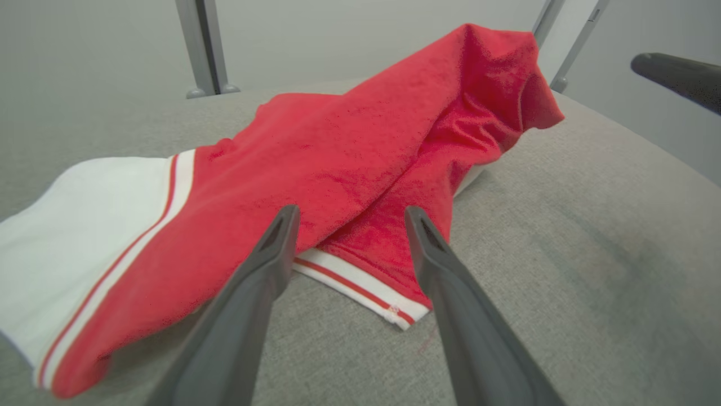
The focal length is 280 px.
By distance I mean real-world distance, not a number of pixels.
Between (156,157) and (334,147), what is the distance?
0.158 meters

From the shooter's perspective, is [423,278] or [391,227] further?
[391,227]

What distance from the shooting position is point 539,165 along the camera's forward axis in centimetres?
28.1

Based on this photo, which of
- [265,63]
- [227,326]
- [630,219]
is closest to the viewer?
[227,326]

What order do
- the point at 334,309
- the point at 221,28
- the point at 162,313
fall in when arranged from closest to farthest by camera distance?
the point at 162,313, the point at 334,309, the point at 221,28

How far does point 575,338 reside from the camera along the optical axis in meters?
0.162

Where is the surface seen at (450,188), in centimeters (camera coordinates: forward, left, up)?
(17.1, -5.7, 0.5)

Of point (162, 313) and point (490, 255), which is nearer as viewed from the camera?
point (162, 313)

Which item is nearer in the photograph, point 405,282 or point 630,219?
point 405,282

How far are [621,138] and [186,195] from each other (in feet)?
1.714

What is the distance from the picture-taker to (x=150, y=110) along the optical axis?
0.281 metres

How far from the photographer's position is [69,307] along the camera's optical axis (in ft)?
0.423

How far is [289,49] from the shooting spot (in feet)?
1.994

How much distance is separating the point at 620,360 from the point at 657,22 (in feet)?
3.009

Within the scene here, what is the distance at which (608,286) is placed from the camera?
7.57 inches

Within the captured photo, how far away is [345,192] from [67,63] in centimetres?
60.2

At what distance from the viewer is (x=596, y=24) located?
75.6 cm

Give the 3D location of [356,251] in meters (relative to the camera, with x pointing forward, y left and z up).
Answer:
(0.162, 0.001, -0.033)

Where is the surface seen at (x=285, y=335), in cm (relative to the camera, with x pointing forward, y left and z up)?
(13.8, 3.7, -7.1)

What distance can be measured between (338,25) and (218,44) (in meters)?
0.263

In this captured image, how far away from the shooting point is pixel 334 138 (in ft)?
0.553

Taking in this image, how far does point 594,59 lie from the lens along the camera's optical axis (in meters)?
0.784

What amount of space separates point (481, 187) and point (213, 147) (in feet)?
0.727
